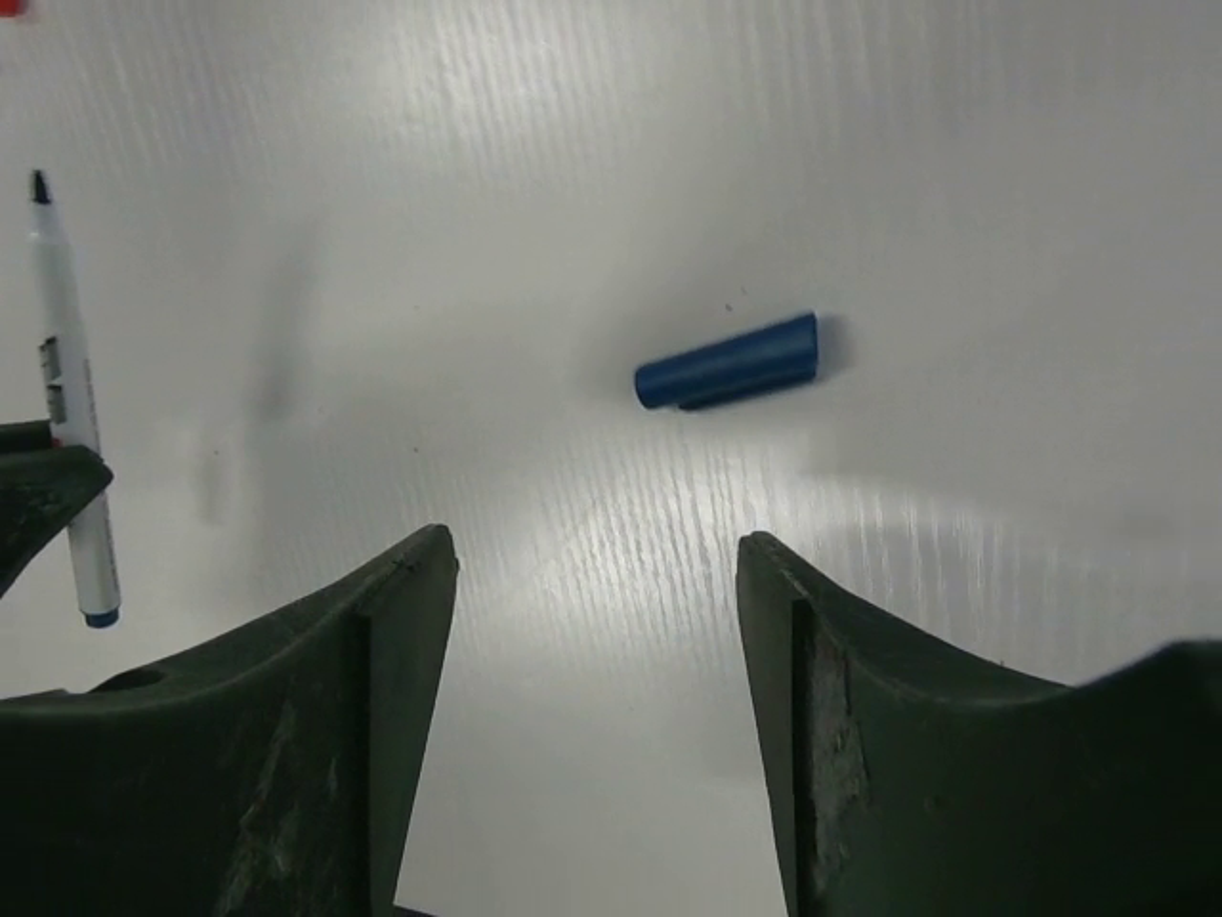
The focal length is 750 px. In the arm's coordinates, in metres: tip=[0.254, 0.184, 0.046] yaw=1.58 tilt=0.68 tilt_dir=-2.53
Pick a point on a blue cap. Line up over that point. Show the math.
Blue cap: at (728, 363)
Spot straight below the gripper: (674, 478)
Error right in the image ≈ 0.014 m
Error up in the image ≈ 0.031 m
Image right, in the arm's axes = (cos(yaw), sin(yaw)) = (cos(1.58), sin(1.58)) = (-0.009, 1.000)
Image up, in the arm's axes = (-sin(yaw), cos(yaw)) = (-1.000, -0.009)
Move = error right × image right + error up × image up = 0.014 × (-0.009, 1.000) + 0.031 × (-1.000, -0.009) = (-0.031, 0.014) m
Goal = tip + move = (0.254, 0.184) + (-0.031, 0.014) = (0.223, 0.198) m
Distance to move = √((-0.031)² + 0.014²) = 0.034 m
Lined up before moving (within 0.02 m)? 0.034 ≥ 0.02, so no
